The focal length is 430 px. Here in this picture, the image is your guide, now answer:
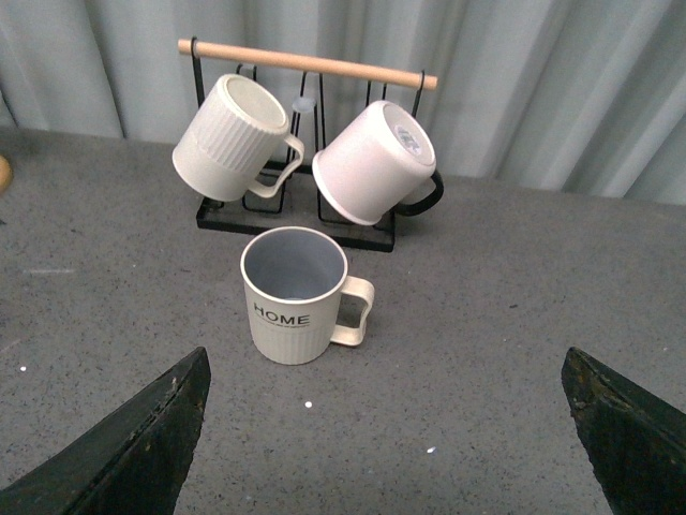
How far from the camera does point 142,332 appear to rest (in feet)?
1.257

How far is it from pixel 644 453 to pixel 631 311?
1.576 feet

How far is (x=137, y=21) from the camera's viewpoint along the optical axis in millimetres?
493

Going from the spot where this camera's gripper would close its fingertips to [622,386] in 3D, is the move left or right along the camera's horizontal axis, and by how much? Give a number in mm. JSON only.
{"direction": "right", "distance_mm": 46}

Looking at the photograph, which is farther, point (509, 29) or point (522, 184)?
point (522, 184)

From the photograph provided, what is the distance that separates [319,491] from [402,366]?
0.130 metres

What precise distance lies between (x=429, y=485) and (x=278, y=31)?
0.503 meters

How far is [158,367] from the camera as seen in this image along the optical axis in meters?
0.361

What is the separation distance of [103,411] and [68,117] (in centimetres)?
43.6

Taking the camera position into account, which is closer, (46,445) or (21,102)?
(46,445)

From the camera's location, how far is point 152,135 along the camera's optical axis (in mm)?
602

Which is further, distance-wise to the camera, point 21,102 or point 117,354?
point 21,102

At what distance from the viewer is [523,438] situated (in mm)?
355

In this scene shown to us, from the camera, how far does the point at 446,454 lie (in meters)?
0.340

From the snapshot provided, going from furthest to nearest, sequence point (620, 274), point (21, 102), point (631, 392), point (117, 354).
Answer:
point (21, 102) → point (620, 274) → point (117, 354) → point (631, 392)

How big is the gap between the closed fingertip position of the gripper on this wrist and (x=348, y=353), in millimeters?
300

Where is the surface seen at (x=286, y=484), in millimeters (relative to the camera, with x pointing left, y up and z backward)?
(42, -162, -311)

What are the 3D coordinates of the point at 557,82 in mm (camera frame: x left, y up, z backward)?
(-284, 240, -562)

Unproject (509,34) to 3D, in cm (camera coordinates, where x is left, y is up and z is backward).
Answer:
(-19.7, 27.0, -50.1)

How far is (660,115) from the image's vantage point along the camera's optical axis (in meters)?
0.549

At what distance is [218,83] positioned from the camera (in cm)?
37.4

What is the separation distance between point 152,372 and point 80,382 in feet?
0.180

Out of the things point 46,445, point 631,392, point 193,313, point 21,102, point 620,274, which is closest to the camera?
point 631,392

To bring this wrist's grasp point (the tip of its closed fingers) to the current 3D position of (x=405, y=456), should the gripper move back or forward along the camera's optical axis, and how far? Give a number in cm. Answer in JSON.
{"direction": "forward", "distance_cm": 23.4}

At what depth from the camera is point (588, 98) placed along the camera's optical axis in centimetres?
54.1

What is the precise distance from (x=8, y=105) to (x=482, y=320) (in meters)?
0.664

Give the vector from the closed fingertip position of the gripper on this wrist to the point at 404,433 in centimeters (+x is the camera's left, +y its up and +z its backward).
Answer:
(-4.2, -11.7, -24.7)
